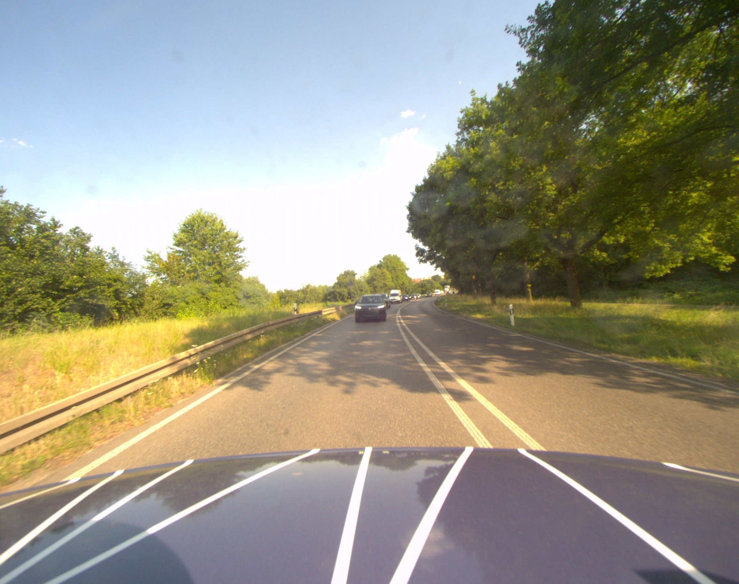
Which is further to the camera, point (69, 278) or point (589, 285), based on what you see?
point (589, 285)

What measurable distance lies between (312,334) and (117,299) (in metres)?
12.7

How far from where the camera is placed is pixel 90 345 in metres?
6.71

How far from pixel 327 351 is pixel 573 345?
736 centimetres

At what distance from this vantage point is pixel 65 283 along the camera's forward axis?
13405 millimetres

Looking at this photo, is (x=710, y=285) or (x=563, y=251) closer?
(x=563, y=251)

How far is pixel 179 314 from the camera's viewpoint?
63.1 feet

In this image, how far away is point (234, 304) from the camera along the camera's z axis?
24.1m

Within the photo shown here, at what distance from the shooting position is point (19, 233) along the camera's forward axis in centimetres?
1292

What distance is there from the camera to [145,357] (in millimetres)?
6706

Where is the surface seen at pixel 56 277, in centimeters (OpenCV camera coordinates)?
(-1356, -59, 1291)

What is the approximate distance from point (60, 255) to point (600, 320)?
24.2m

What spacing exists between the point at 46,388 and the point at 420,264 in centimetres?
2721

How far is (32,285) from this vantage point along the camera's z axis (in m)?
12.5

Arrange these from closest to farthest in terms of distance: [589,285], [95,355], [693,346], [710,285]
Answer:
[95,355], [693,346], [710,285], [589,285]

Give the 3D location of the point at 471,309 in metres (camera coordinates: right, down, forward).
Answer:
(8.35, 1.45, 24.31)

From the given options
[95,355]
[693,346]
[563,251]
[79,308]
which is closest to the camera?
[95,355]

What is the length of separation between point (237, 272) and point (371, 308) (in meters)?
14.9

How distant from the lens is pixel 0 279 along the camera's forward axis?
37.8 ft

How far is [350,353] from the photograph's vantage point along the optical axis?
8717 mm

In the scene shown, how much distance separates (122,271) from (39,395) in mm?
15845

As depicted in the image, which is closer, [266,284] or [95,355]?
[95,355]

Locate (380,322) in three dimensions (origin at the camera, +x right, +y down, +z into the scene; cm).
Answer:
(68, 186, 1784)
